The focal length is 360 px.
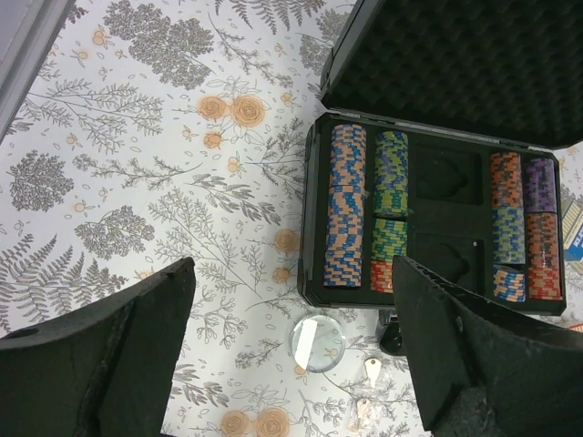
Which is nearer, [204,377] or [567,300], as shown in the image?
[204,377]

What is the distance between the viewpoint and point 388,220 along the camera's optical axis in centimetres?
37.7

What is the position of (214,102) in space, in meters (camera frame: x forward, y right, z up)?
(0.415, -0.096, 0.137)

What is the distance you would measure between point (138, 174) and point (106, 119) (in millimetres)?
69

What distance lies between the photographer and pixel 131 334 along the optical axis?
0.091 meters

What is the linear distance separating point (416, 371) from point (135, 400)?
0.087 m

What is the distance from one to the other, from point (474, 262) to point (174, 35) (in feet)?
1.459

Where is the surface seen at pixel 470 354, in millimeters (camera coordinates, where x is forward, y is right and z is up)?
(83, 41, -32)

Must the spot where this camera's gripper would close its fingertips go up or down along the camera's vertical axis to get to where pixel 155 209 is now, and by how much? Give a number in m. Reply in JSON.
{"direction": "up", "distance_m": 0.030}

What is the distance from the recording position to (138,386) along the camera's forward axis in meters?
0.095

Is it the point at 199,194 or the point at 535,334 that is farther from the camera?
the point at 199,194

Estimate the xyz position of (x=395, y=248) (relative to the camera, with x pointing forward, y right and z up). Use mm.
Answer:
(372, 103, -31)

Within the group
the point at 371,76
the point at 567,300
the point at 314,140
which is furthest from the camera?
the point at 567,300

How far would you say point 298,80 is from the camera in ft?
1.462

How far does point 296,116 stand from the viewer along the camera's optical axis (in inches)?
17.26

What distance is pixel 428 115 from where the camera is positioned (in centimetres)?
41.8

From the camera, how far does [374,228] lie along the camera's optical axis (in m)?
0.384

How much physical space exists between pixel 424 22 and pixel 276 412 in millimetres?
406

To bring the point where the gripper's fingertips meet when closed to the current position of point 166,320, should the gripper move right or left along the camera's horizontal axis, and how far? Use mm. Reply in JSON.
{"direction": "left", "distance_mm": 40}

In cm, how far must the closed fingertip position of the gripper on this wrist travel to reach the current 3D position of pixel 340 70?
24.5

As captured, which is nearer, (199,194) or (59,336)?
(59,336)

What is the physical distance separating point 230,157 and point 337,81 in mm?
147

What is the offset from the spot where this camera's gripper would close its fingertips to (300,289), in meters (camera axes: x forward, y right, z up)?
(0.242, 0.005, -0.058)

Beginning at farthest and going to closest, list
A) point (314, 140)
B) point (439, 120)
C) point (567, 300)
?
point (567, 300), point (439, 120), point (314, 140)

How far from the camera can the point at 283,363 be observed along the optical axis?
394mm

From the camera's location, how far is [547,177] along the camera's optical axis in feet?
1.441

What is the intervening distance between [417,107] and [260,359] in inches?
13.20
